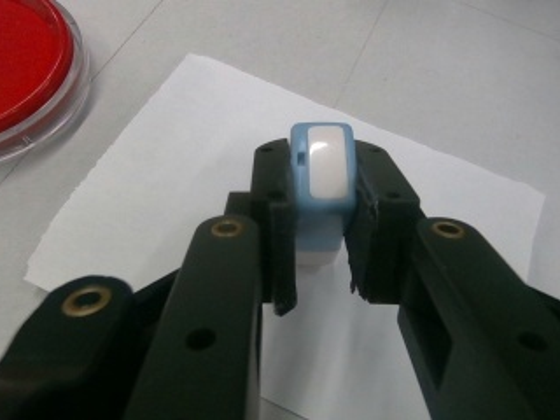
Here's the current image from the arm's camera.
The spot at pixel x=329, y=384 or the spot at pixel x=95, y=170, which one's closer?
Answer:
spot at pixel x=329, y=384
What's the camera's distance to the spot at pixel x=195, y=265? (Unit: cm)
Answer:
6.8
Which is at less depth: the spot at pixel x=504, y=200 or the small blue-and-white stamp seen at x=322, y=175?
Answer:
small blue-and-white stamp seen at x=322, y=175
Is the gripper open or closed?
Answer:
Closed on an object
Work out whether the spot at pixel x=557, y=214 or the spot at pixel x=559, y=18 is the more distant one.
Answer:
spot at pixel x=559, y=18
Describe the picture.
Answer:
A black gripper holds a small blue-and-white object above a sheet of white paper on a pale tiled surface, with a round red item in a clear container at the upper left.
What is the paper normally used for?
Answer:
It is normally used for writing, drawing or printing on.
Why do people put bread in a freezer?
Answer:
Freezing bread keeps it from going stale or mouldy for longer.
